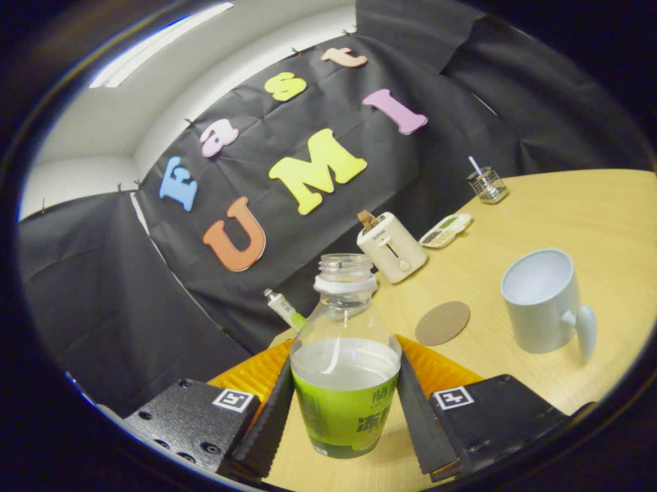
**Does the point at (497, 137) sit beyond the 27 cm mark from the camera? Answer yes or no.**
yes

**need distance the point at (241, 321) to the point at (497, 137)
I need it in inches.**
61.1

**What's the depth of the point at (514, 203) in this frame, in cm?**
42.9

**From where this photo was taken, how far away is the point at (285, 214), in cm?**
85.8

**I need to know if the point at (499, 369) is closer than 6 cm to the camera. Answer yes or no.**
no

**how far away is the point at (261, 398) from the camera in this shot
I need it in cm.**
6.8

